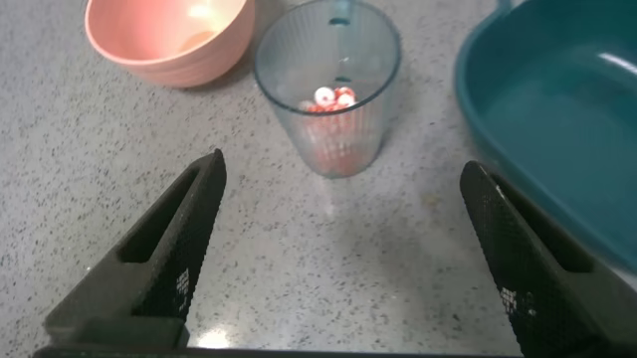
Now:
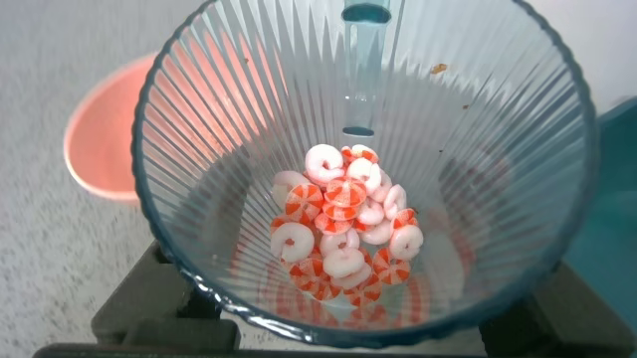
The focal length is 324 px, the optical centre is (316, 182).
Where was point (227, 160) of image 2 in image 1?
out of view
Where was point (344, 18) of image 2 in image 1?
out of view
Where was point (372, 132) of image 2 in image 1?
out of view
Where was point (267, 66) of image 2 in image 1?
out of view
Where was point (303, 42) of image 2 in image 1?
out of view
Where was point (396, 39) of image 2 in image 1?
out of view
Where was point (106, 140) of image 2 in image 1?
[119, 26]
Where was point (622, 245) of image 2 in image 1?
[581, 92]
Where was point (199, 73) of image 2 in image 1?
out of view
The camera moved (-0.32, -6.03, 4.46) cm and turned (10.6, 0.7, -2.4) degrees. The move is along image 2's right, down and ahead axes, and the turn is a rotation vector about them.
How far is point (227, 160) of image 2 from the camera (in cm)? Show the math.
Match in image 1: out of view, so can't triangulate
Depth by eye ≈ 11.5 cm
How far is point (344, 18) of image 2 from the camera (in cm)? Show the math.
Match in image 1: out of view, so can't triangulate
Depth by eye ≈ 12.1 cm
